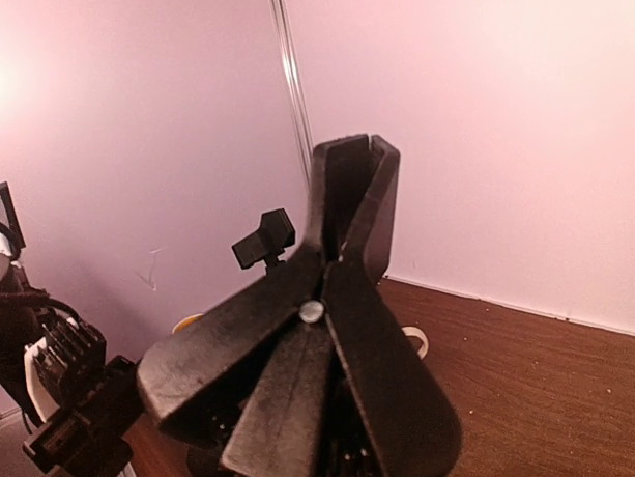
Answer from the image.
Question: Depth estimate for the spot at <510, 277>, please.
Answer: 65.3 cm

Question: Estimate, in the real 3D scene, the distance from the spot at <526, 318> to the spot at <193, 20>.
Answer: 99.8 cm

Question: Looking at this photo, what's the depth of the spot at <563, 203>?
Answer: 52.8 cm

Question: Taking 33 cm as the threshold, is the spot at <174, 251> beyond it from the camera?
Answer: yes

Question: How far away from the viewer does the spot at <111, 189> sit?
Answer: 65.9 cm

Question: Please tell me whether the spot at <526, 318> or the spot at <582, 367> is farther from the camera.
Answer: the spot at <526, 318>

Question: depth of the spot at <193, 20>
Answer: 71.0 cm

